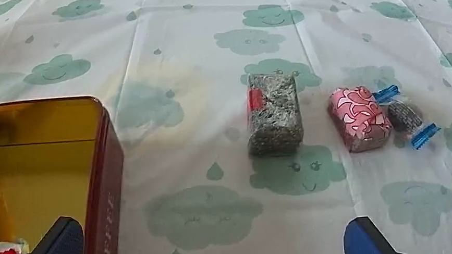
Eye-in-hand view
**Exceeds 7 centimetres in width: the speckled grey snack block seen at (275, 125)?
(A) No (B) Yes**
A

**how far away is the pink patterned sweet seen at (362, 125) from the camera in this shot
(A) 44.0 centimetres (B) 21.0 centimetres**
B

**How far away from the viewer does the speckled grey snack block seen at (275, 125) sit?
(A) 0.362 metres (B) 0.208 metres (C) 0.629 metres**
B

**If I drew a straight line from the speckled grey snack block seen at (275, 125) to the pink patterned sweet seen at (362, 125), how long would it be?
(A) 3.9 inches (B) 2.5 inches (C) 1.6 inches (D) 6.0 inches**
B

